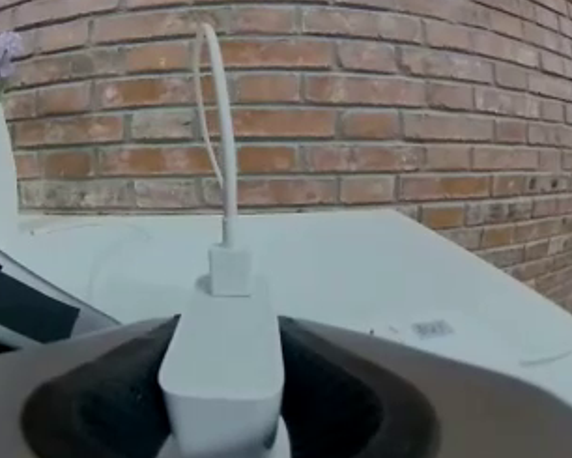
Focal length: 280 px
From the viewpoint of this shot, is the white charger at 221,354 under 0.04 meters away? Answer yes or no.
no
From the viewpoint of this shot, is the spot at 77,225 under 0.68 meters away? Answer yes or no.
yes
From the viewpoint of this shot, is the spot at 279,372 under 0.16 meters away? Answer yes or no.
yes
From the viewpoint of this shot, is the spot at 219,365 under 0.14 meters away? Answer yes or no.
yes
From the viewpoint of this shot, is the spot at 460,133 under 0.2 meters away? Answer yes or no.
no
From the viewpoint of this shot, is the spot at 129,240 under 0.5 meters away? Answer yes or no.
yes
